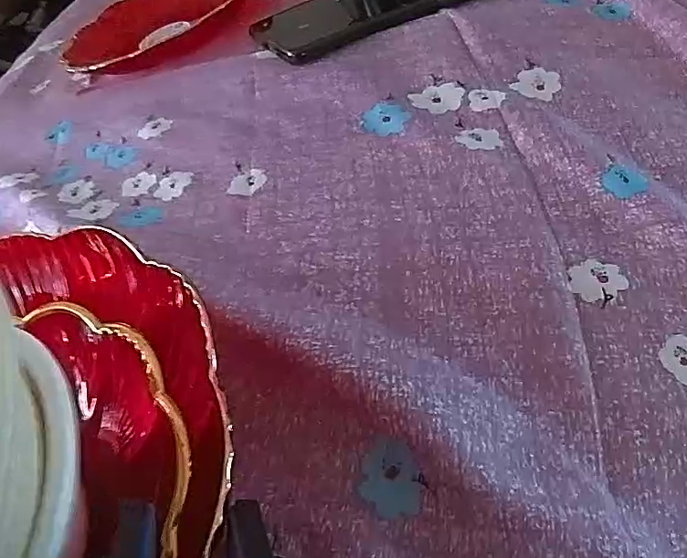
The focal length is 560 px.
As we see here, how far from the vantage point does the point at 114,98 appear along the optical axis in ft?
1.109

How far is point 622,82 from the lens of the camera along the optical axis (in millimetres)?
234

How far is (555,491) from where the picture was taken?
0.135m

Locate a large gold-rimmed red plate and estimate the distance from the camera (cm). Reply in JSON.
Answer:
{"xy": [165, 305], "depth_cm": 14.2}

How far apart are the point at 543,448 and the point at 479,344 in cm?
3.8

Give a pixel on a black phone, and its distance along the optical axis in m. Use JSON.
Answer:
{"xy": [339, 13], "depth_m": 0.319}

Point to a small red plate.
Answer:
(120, 396)

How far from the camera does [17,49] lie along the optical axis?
1.194m

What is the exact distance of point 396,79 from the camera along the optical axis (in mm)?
269

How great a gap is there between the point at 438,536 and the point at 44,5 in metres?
1.798

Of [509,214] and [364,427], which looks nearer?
[364,427]

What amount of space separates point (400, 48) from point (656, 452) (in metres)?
0.231

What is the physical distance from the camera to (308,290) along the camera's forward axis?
0.197 meters

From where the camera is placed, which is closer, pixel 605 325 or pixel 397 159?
pixel 605 325

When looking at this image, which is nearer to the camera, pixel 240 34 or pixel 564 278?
pixel 564 278

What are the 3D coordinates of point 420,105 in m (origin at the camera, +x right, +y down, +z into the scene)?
(0.039, -0.080, 0.251)

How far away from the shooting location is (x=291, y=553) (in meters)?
0.138

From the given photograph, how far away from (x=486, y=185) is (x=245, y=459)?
134 mm

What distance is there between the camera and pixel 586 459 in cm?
14.0

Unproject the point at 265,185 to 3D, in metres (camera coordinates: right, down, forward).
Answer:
(-0.032, -0.040, 0.240)
